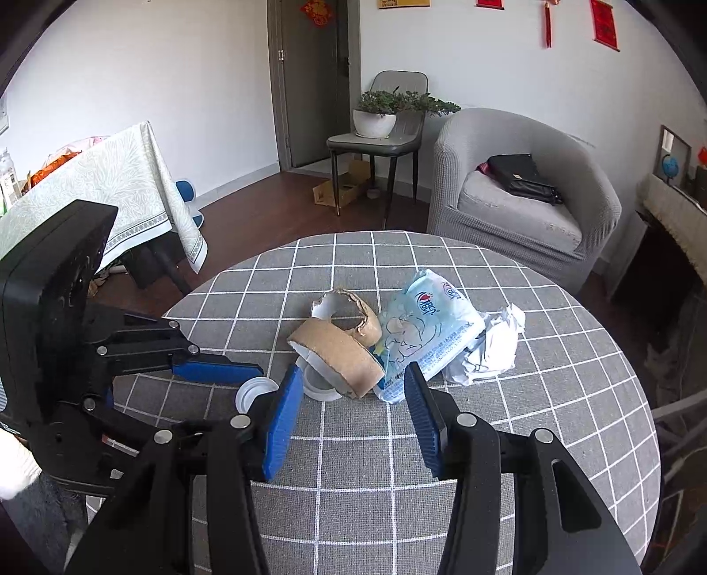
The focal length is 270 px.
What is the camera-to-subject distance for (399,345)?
0.505 feet

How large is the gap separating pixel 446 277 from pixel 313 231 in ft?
3.899

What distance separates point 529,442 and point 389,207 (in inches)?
51.62

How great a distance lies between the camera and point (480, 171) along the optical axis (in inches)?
40.76

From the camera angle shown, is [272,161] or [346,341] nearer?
[346,341]

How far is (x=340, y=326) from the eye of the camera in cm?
21.0

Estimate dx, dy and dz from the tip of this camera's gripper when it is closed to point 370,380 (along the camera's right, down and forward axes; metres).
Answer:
(0.008, 0.008, 0.012)

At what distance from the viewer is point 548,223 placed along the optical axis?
2.355 feet

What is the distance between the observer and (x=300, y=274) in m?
0.254

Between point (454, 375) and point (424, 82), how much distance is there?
1.542 metres

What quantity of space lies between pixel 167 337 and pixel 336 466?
0.437ft

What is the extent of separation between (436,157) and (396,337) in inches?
32.31

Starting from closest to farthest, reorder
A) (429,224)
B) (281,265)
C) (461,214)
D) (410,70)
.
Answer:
(281,265) < (461,214) < (429,224) < (410,70)

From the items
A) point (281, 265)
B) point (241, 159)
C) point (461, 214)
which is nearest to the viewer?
point (281, 265)

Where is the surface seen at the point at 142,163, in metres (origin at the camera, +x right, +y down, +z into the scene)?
(-0.475, -0.304, 0.420)

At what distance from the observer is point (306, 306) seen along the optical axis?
0.742 feet

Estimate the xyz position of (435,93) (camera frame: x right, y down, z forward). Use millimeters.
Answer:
(449, -1107, 1108)

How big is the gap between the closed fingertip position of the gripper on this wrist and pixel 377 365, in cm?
2.0

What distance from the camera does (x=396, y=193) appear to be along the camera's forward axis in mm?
1668

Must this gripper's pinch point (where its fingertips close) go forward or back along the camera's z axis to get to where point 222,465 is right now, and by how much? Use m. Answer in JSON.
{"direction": "back", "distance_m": 0.073}

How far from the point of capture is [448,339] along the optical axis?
0.133 metres

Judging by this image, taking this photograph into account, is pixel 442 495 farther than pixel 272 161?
No

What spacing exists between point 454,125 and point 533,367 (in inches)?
37.64

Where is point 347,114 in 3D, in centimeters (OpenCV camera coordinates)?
(-5.3, -189.6, 234.2)

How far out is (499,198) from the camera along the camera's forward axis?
79.7 centimetres

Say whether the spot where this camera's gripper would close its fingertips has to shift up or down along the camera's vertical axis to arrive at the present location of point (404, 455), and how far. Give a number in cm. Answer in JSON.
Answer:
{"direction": "down", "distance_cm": 5.5}

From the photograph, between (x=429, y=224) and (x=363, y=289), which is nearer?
(x=363, y=289)
